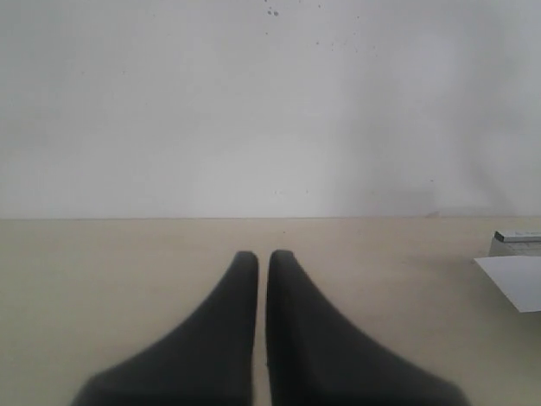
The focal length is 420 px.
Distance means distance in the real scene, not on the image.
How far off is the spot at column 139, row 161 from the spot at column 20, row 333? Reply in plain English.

From the spot at column 20, row 333 to the spot at column 139, row 161 it is 29.8 cm.

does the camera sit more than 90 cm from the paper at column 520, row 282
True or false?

false

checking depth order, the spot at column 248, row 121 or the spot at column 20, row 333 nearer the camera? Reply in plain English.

The spot at column 248, row 121 and the spot at column 20, row 333 differ in depth, and the closer of them is the spot at column 20, row 333.

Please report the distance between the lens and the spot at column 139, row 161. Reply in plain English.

From the viewpoint of this photo, the spot at column 139, row 161 is 65.9 cm away.

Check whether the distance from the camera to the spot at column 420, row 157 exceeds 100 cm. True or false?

false

